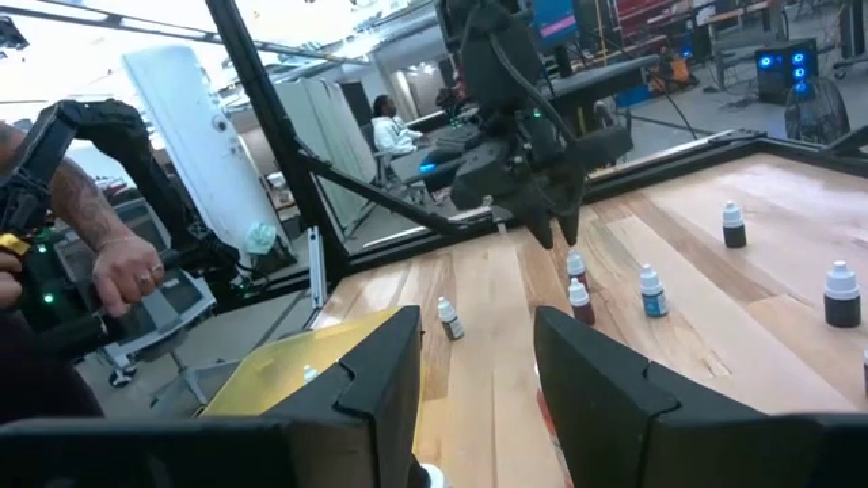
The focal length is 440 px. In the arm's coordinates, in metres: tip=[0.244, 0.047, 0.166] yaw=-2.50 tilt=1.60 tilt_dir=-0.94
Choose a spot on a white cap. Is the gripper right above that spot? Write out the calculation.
White cap: pixel (842, 286)
Spot straight below the gripper: below the picture
Gap right in the picture ≈ 0.251 m
Gap up in the picture ≈ 0.189 m
Picture right, in the arm's axes = (cos(yaw), sin(yaw)) = (cos(-2.50), sin(-2.50)) = (-0.801, -0.598)
Picture up, in the arm's axes = (-sin(yaw), cos(yaw)) = (0.598, -0.801)
Move = gap right · picture right + gap up · picture up = 0.251 · (-0.801, -0.598) + 0.189 · (0.598, -0.801) = (-0.088, -0.301) m
Target = tip + move = (0.244, 0.047) + (-0.088, -0.301) = (0.156, -0.254) m
Distance to move = √((-0.088)² + (-0.301)²) = 0.314 m
Lined up (within 0.02 m)? 0.314 ≥ 0.02, so no
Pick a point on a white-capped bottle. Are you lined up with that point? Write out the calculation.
White-capped bottle: pixel (450, 320)
Spot straight below the gripper: below the picture
Gap right in the picture ≈ -0.043 m
Gap up in the picture ≈ 0.327 m
Picture right, in the arm's axes = (cos(yaw), sin(yaw)) = (cos(-2.50), sin(-2.50)) = (-0.801, -0.598)
Picture up, in the arm's axes = (-sin(yaw), cos(yaw)) = (0.598, -0.801)
Move = gap right · picture right + gap up · picture up = -0.043 · (-0.801, -0.598) + 0.327 · (0.598, -0.801) = (0.230, -0.236) m
Target = tip + move = (0.244, 0.047) + (0.230, -0.236) = (0.474, -0.189) m
Distance to move = √(0.230² + (-0.236)²) = 0.330 m
Lined up (within 0.02 m)? 0.330 ≥ 0.02, so no
